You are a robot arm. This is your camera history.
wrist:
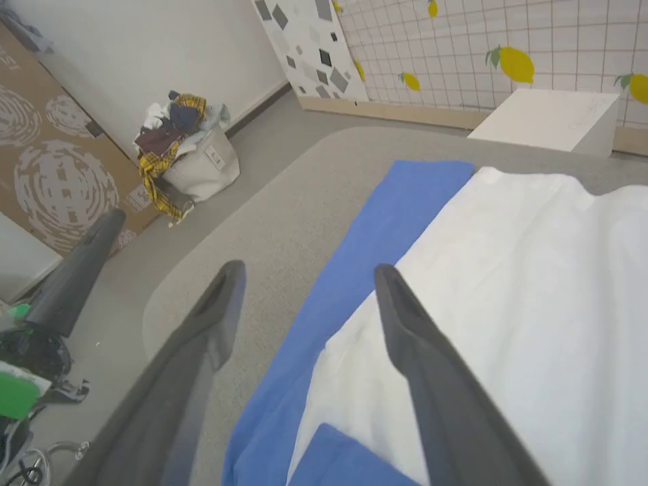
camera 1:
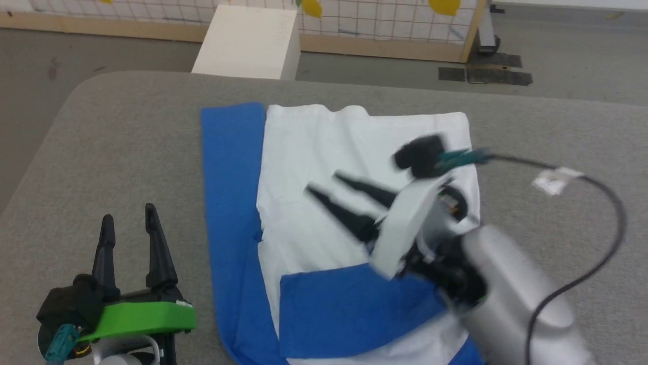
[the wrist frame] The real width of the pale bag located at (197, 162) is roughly 0.24 m.
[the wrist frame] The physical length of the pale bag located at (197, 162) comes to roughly 0.34 m.
